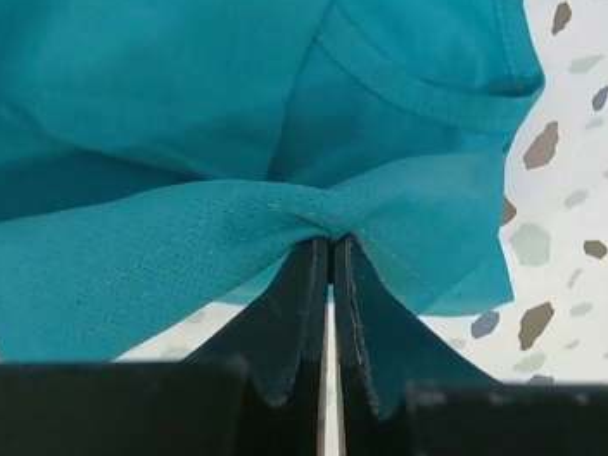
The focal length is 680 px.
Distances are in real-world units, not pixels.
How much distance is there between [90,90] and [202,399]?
0.220 metres

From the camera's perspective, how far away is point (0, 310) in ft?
0.596

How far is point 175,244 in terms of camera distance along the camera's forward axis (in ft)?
0.526

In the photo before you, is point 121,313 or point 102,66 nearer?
point 121,313

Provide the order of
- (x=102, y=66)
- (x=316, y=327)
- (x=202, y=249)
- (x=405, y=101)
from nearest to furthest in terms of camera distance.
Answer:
(x=316, y=327), (x=202, y=249), (x=102, y=66), (x=405, y=101)

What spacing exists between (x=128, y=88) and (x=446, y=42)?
0.389 feet

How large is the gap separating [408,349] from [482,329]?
246 mm

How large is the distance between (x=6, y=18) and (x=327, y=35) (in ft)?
0.358

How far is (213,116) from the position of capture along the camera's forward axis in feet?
0.810

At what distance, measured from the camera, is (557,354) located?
331 millimetres

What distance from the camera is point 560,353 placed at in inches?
13.04

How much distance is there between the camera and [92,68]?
0.763 ft

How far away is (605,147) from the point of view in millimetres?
288

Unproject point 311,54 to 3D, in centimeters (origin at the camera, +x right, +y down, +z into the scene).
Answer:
(0.3, -6.5, 24.8)

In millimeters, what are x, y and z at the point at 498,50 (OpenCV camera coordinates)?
(75, -69, 256)

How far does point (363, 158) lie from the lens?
0.861 ft

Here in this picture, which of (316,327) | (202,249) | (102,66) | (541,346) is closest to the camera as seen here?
(316,327)

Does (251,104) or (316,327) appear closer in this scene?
(316,327)

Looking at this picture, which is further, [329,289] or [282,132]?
[282,132]

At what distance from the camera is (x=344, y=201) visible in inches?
6.11

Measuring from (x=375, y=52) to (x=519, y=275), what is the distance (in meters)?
0.127

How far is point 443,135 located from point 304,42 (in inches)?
2.58

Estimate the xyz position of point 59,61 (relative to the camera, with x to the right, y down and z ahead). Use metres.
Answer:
(-0.083, -0.057, 0.229)
